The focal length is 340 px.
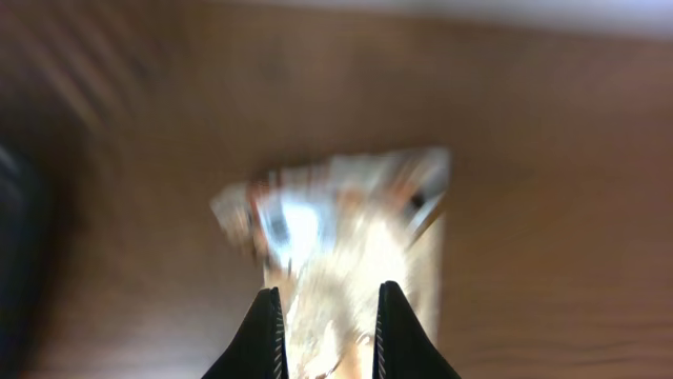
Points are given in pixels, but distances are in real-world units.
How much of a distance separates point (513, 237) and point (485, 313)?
0.202 feet

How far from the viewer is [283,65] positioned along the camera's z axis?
0.917ft

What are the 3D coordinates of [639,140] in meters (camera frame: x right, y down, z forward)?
(0.256, -0.039, 0.282)

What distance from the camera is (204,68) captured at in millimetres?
275

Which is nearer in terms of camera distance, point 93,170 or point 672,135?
point 93,170

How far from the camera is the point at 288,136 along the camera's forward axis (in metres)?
0.268

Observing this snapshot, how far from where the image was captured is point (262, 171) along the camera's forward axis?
262 millimetres

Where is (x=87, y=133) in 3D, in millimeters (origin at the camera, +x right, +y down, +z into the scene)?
(-189, -42, 261)

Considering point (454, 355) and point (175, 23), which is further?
point (175, 23)

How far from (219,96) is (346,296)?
0.183 m

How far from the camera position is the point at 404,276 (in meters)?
0.251

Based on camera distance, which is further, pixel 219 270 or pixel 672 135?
pixel 672 135

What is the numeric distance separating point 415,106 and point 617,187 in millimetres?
176

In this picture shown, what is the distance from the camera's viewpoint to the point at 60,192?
25.2 cm

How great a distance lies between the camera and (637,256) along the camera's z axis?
0.264 meters

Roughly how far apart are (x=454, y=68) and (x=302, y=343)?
0.247m

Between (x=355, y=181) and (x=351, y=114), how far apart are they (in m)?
0.055

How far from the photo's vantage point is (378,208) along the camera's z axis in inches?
10.23

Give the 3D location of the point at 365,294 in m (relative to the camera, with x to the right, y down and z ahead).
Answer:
(0.023, 0.075, 0.242)

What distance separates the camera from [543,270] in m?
0.258

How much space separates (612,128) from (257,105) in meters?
0.295
